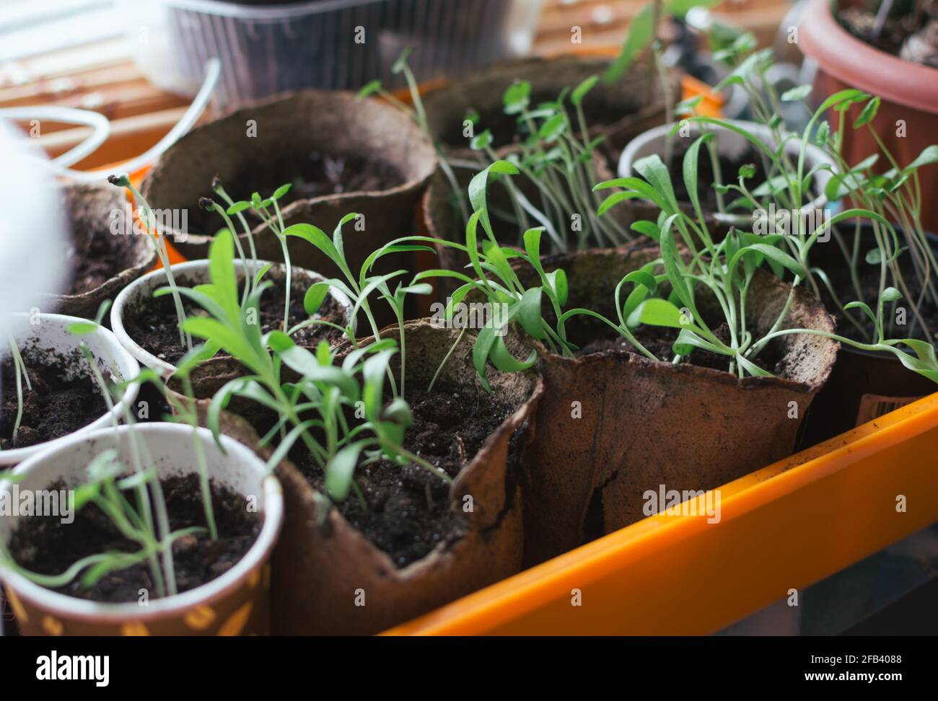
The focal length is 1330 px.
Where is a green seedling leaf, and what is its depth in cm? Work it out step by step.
Position in the image: (343, 470)
Edge pixels: (331, 498), (357, 441)
Size in the image = sqrt((357 - 331)^2 + (498 - 441)^2) = 63 px
True size: about 1.6 cm
Depth = focal length * true size / size in the image = 1330 * 1.6 / 63 = 33.8 cm
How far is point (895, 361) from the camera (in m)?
0.43
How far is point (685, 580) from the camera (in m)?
0.39
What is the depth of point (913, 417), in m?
0.41
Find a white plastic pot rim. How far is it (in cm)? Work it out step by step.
Position in the image: (159, 282)
Edge pixels: (111, 322), (317, 272)
Size in the image = sqrt((317 - 111)^2 + (322 - 272)^2) = 212 px
True size: about 6.8 cm
Depth = focal length * true size / size in the image = 1330 * 6.8 / 212 = 42.7 cm
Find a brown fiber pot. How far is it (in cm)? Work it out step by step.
Position in the image: (357, 564)
Edge pixels: (290, 635), (537, 376)
Size in the image = sqrt((537 - 290)^2 + (635 - 376)^2) = 358 px
True size: about 9.6 cm
Depth = focal length * true size / size in the image = 1330 * 9.6 / 358 = 35.7 cm
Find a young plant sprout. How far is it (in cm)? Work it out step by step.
Position in the image: (312, 387)
Edge pixels: (195, 288), (449, 481)
Size in the image = sqrt((449 - 195)^2 + (481 - 288)^2) = 319 px
True size: about 8.3 cm
Depth = focal length * true size / size in the image = 1330 * 8.3 / 319 = 34.6 cm
